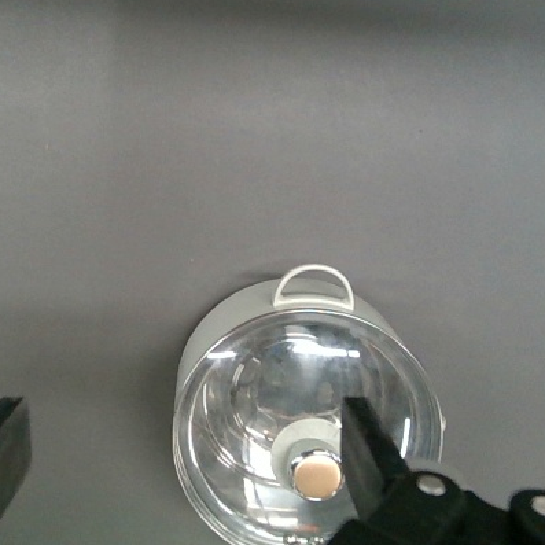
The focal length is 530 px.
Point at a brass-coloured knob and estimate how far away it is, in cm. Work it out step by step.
Position in the image: (319, 479)
Endpoints: (317, 452), (317, 500)
Size in the image = 500 - 452 = 48 px
True size: about 3.7 cm
Distance from the camera = focal length * true size / size in the image = 530 * 3.7 / 48 = 40.9 cm
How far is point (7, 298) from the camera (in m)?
0.59
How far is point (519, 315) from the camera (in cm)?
59.1
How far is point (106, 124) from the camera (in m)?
0.57
